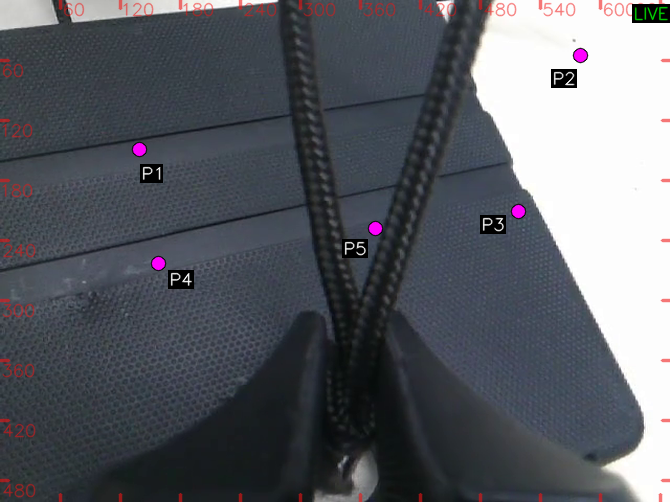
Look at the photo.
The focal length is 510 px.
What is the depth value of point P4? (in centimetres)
about 16.2cm
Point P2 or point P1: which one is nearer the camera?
point P1
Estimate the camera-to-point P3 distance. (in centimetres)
about 19.8cm
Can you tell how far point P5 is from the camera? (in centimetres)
about 18.2cm
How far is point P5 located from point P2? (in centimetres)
about 22.8cm
